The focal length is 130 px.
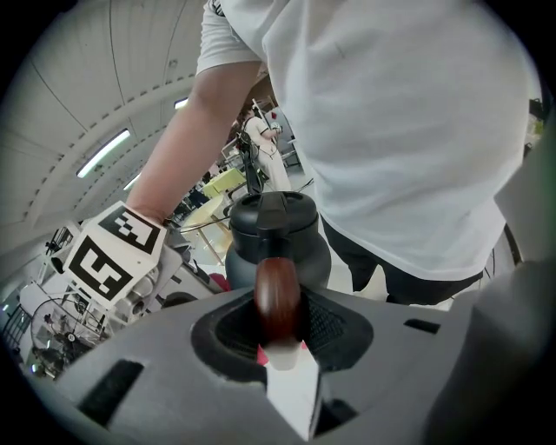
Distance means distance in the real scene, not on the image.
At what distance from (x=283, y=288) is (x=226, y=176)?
8.437ft

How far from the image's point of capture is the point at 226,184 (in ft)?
7.70

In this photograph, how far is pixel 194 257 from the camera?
2.21 meters

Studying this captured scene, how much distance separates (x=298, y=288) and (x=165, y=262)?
4.93 inches

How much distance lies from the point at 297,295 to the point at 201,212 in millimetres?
1505

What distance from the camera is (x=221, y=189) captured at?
234.0 centimetres

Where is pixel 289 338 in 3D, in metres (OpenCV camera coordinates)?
(0.009, 0.088, 0.078)

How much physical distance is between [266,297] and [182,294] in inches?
4.33

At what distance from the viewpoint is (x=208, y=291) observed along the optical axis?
128mm

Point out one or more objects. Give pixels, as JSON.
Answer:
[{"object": "black kettle", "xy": [279, 234]}]

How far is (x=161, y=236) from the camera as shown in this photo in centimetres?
10.9

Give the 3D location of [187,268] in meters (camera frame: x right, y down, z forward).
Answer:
(-0.097, 0.051, 0.120)

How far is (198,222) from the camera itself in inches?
45.91

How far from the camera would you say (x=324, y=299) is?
0.262ft

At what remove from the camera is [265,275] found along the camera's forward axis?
0.08 meters
